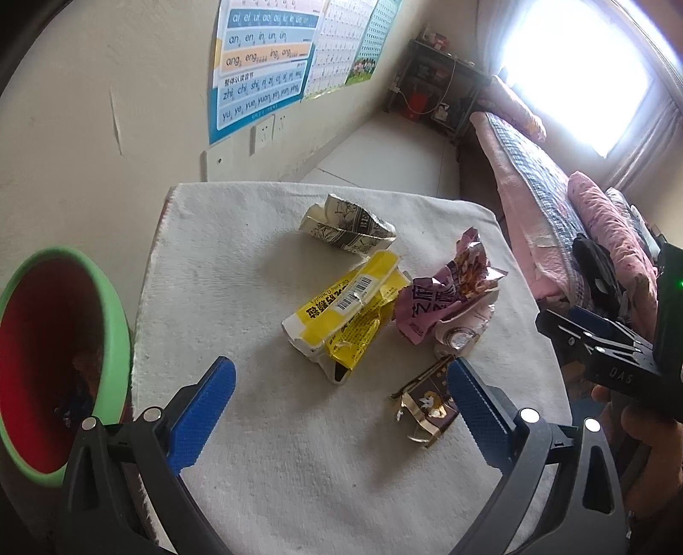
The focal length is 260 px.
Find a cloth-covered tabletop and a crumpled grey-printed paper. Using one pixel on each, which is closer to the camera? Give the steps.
Cloth-covered tabletop: at (239, 273), depth ~ 24.0 cm
Crumpled grey-printed paper: at (346, 226), depth ~ 26.8 cm
Comparison: 24.0 < 26.8
Closer: cloth-covered tabletop
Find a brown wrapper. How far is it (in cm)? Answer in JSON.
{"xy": [427, 401], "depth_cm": 20.0}
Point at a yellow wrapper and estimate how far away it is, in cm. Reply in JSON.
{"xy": [346, 312], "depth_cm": 20.0}
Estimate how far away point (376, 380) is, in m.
0.224
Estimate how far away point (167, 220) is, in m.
0.241
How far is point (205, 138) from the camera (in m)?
0.399
